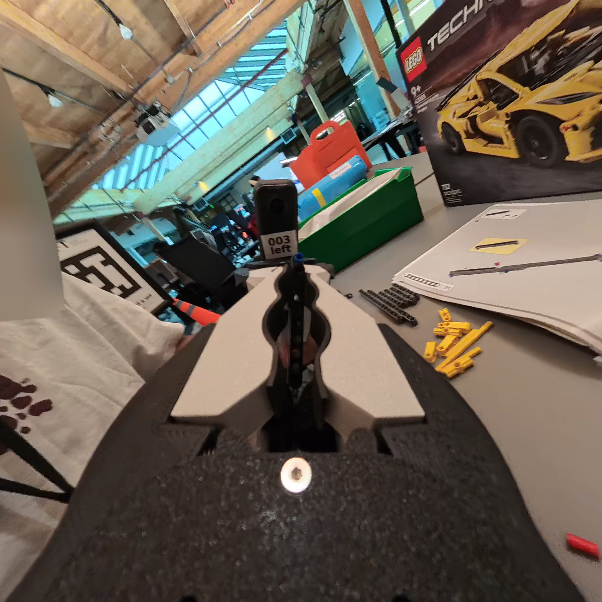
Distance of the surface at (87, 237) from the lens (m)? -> Somewhere near 0.672 meters.
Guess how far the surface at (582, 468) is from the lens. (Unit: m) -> The camera is 0.137 meters from the surface at (582, 468).
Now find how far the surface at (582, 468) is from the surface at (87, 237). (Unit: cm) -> 93.4 centimeters or so.
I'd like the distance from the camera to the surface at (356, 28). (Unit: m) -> 3.884 meters from the camera.
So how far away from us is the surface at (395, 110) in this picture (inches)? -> Close to 174.0 inches.
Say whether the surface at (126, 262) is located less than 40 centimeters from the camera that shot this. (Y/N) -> N
